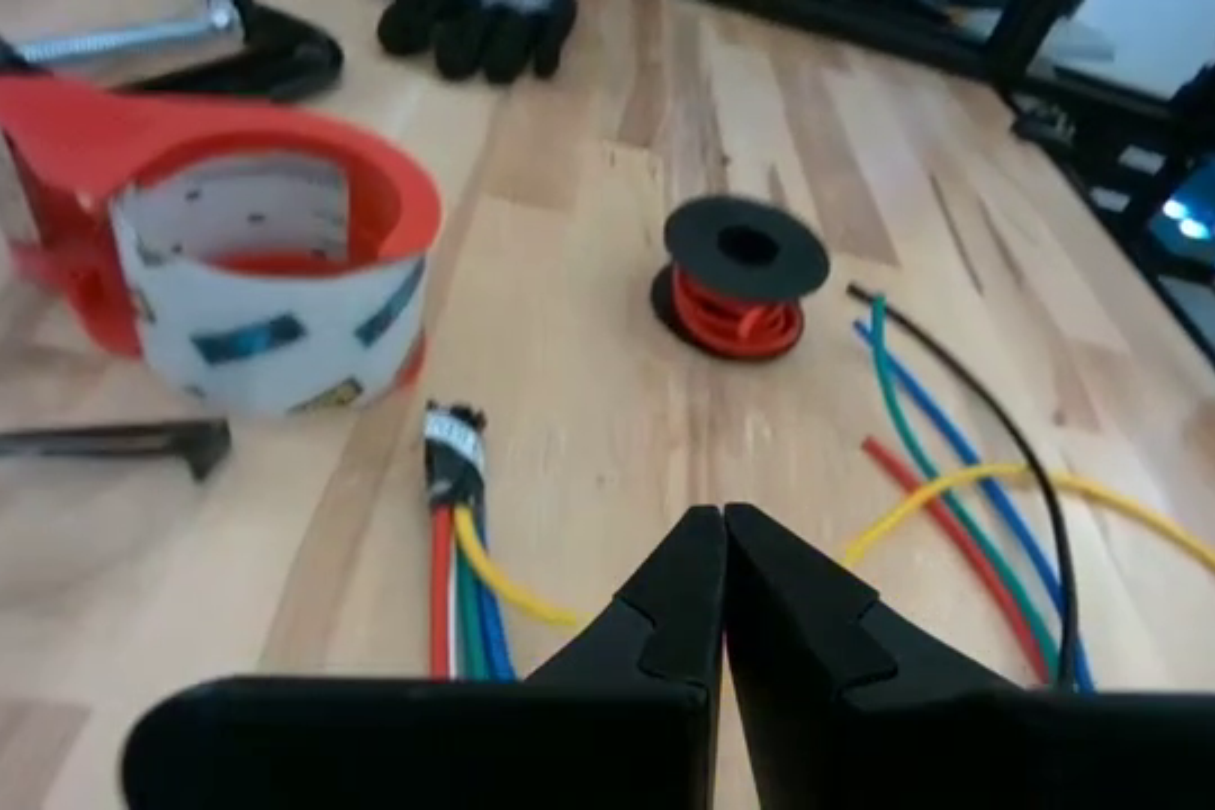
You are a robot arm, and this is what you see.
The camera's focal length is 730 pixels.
need width of the spool at column 748, row 266
A) 1 cm
B) 5 cm
C) 3 cm
D) 10 cm
Answer: B
The black glove at column 498, row 37 is how far from the spool at column 748, row 266?
A) 7 cm
B) 13 cm
C) 24 cm
Answer: C
What depth does the camera see the black glove at column 498, row 37 at?
A) 42 cm
B) 149 cm
C) 79 cm
Answer: A
